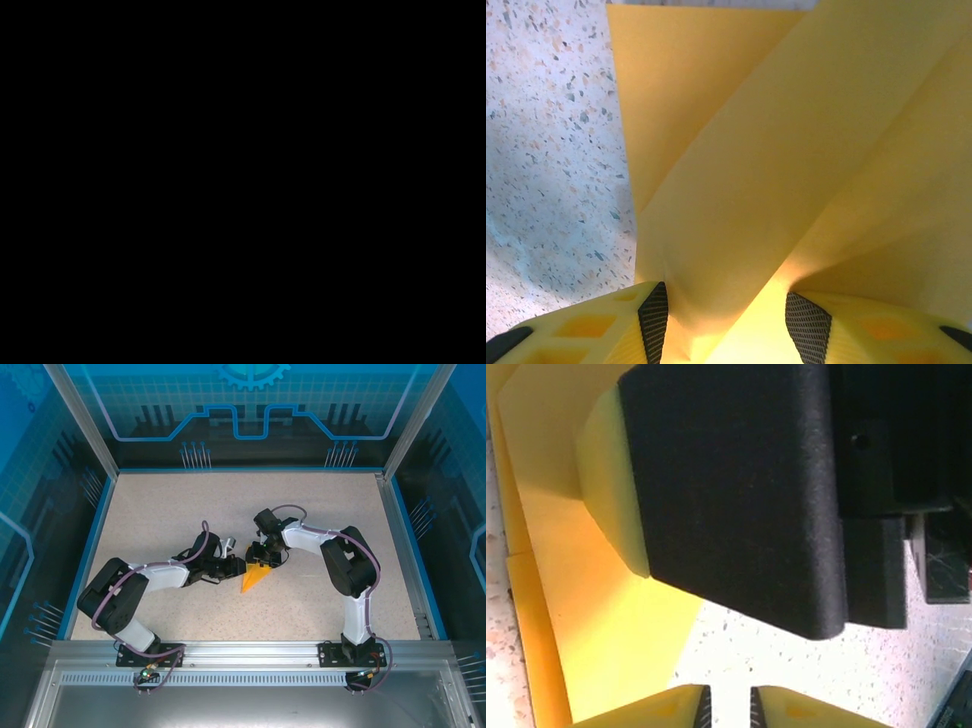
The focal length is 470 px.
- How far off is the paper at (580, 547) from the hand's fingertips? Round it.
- 6 cm
